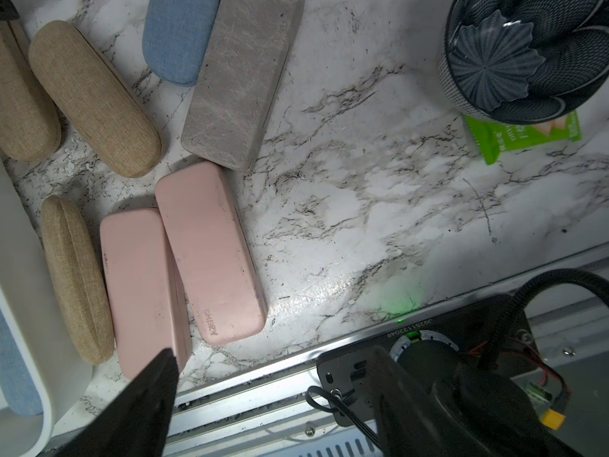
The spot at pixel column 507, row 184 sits 27 centimeters from the camera.
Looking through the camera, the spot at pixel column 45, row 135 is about 23 centimeters away.
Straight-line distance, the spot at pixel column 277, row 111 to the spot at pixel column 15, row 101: 26 centimeters.
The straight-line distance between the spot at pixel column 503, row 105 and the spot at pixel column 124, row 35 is 37 centimeters.
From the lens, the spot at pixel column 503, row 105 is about 23 centimeters away.
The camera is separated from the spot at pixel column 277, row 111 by 26 centimeters.
